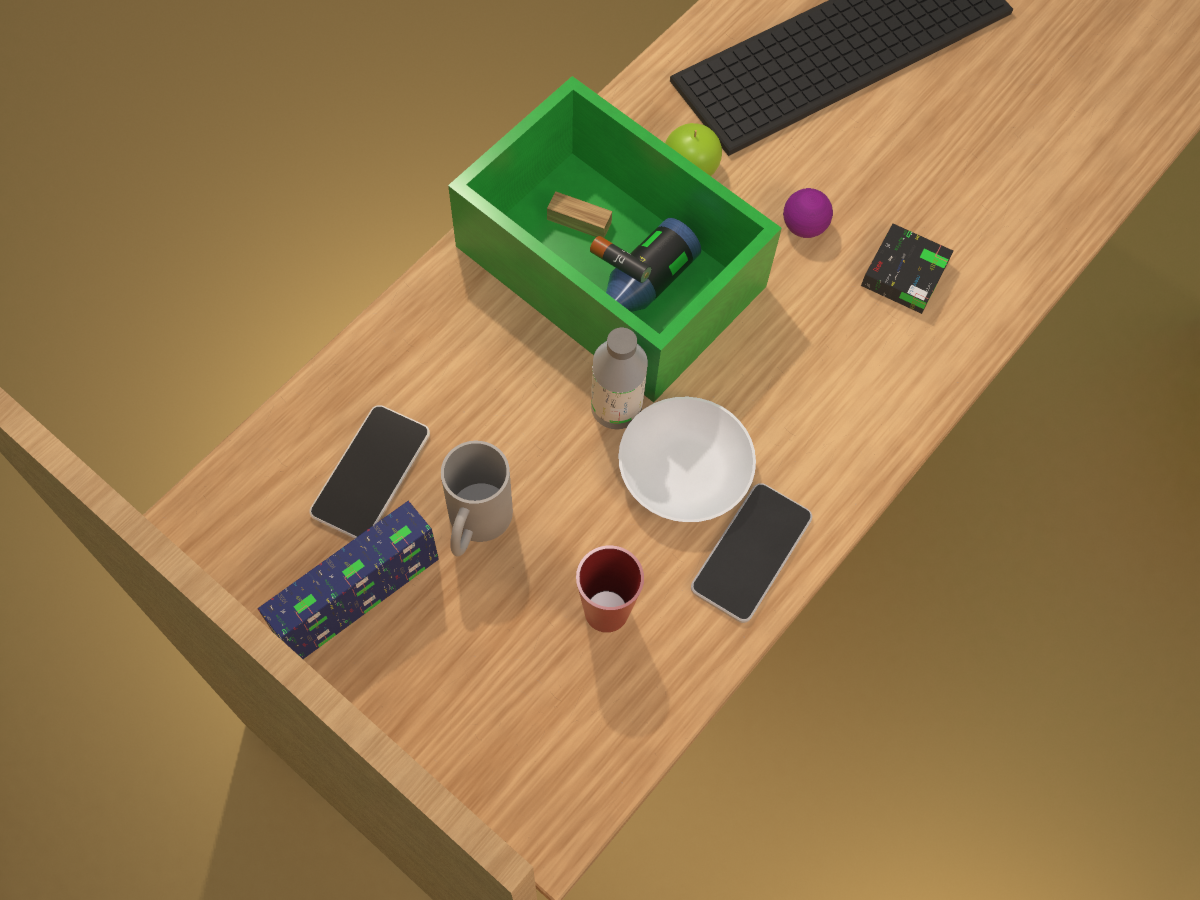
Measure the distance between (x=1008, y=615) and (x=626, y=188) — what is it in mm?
1064

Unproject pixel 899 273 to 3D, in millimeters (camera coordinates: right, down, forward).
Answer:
(339, -200, 1559)

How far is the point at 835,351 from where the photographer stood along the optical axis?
154.5 centimetres

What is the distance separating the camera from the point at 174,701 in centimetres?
214.7

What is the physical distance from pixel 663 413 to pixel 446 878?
20.89 inches

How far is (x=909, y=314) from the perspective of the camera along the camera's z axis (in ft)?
5.142

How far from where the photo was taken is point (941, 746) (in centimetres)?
215.1

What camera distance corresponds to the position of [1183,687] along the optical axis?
2201 mm

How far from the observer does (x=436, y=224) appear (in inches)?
99.35

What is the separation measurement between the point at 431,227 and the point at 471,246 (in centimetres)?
99.5

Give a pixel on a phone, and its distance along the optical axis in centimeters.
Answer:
(751, 553), 143.3 centimeters

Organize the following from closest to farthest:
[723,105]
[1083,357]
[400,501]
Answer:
[400,501]
[723,105]
[1083,357]

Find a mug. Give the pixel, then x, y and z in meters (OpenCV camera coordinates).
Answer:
(476, 482), at (-0.131, 0.034, 1.459)

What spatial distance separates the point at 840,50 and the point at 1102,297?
40.53 inches

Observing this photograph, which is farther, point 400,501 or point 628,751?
point 400,501

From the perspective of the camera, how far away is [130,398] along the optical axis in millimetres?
2361

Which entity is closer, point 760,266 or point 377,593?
point 377,593

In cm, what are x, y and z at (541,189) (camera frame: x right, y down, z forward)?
(-6.9, -30.7, 162.0)

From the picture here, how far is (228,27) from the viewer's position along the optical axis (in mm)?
2699
